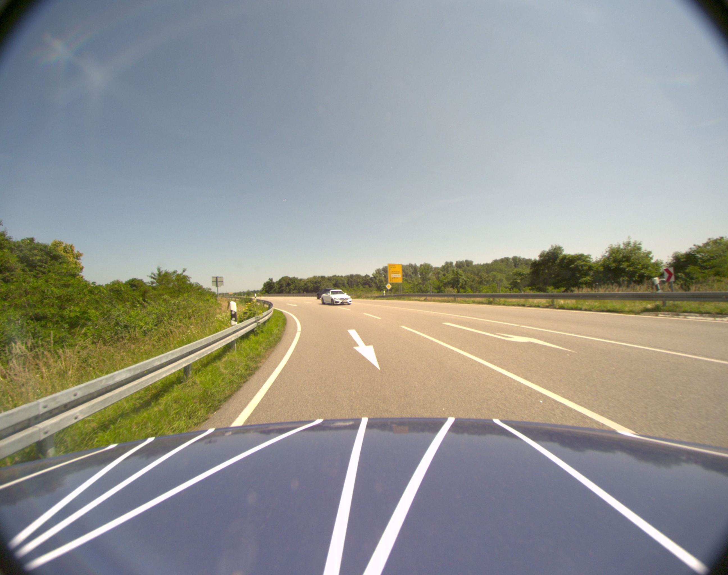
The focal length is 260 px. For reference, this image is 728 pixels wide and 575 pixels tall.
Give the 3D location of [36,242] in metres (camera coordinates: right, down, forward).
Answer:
(-33.78, -4.92, 26.22)

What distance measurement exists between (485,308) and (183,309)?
1622 centimetres

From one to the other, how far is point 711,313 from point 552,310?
15.9ft

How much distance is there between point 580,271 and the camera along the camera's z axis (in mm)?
27124

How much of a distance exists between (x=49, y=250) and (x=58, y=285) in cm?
3259

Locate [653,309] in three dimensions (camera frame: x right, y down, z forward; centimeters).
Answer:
(1076, 72, 955)

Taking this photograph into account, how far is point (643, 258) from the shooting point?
2437 centimetres

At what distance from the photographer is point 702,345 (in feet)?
18.4

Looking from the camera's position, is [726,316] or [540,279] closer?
[726,316]

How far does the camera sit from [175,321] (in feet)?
31.0

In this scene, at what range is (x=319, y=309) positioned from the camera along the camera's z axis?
2060cm

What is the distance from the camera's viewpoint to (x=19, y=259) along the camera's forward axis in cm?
2486

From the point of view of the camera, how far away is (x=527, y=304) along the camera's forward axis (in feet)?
48.6

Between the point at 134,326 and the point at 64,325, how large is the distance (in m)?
1.40

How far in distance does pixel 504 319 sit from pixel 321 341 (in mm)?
7996

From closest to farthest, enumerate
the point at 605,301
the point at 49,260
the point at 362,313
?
the point at 605,301 < the point at 362,313 < the point at 49,260

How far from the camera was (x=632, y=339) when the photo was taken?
21.2ft

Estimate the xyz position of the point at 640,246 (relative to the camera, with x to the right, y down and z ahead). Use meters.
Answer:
(27.48, -4.41, 25.55)

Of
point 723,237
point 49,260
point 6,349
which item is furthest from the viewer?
point 49,260

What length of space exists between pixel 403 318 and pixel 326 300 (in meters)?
13.6

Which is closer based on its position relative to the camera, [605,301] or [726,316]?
[726,316]

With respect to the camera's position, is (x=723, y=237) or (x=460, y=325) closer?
(x=460, y=325)

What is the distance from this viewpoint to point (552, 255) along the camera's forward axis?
3102cm
